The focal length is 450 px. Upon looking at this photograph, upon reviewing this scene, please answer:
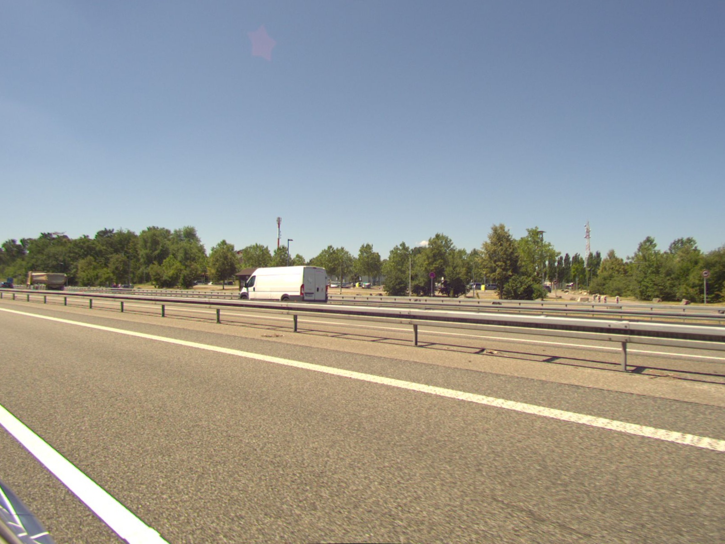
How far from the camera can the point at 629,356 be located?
8458 millimetres

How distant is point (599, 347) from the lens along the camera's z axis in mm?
9983

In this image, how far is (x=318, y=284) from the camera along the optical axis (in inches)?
935

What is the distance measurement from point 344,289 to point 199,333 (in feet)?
40.9

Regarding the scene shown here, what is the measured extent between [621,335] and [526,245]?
154 ft

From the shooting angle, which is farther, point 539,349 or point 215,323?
point 215,323

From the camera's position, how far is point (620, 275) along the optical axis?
6528 centimetres

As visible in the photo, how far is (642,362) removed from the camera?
25.4 feet

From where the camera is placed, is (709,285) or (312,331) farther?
(709,285)

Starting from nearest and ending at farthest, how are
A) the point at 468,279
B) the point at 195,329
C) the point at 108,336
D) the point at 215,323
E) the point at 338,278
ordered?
the point at 108,336, the point at 195,329, the point at 215,323, the point at 338,278, the point at 468,279

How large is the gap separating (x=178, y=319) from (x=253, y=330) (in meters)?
5.57

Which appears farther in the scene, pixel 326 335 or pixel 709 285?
pixel 709 285

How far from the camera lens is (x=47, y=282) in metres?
67.3

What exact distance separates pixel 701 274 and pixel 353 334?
132ft

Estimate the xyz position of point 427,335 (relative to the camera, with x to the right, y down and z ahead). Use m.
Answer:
(1.73, 1.65, 12.03)

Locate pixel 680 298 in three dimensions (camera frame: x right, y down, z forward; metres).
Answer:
(28.87, 2.36, 41.09)

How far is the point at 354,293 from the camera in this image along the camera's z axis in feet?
80.5

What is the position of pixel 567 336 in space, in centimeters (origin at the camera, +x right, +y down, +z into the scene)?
(332, 101, 733)

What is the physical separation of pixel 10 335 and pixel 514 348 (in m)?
12.8

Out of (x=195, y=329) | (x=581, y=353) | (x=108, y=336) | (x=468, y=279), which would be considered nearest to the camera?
(x=581, y=353)

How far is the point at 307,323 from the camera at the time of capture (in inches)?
613

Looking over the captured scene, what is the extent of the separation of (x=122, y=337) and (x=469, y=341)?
28.2 ft

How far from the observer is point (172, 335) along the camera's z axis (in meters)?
11.6
